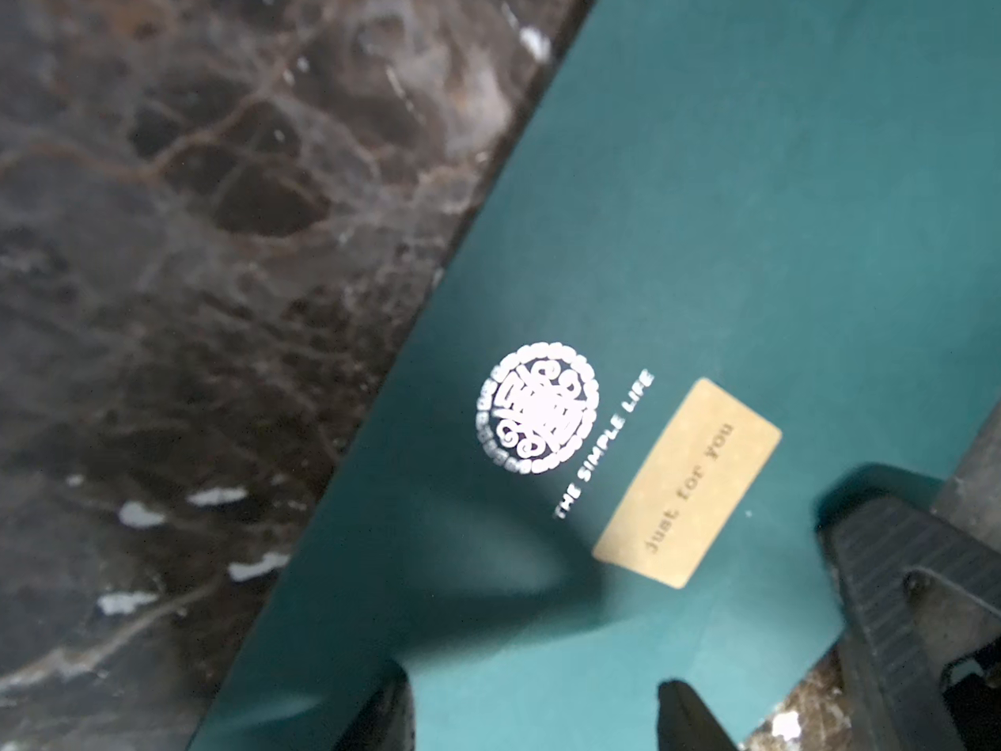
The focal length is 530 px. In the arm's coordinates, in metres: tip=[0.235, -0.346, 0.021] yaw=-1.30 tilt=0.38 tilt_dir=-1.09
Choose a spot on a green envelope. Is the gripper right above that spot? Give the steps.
Green envelope: pixel (763, 230)
Going straight down, the gripper lands at: (508, 671)
Offset right in the picture ≈ 0.044 m
Offset up in the picture ≈ 0.074 m
Picture right, in the arm's axes = (cos(yaw), sin(yaw)) = (cos(-1.30), sin(-1.30)) = (0.267, -0.964)
Picture up, in the arm's axes = (-sin(yaw), cos(yaw)) = (0.964, 0.267)
Move = offset right × picture right + offset up × picture up = 0.044 × (0.267, -0.964) + 0.074 × (0.964, 0.267) = (0.083, -0.023) m
New position = tip + move = (0.235, -0.346) + (0.083, -0.023) = (0.318, -0.369) m
Distance to move = √(0.083² + (-0.023)²) = 0.086 m
Lined up (within 0.02 m)? 0.086 ≥ 0.02, so no
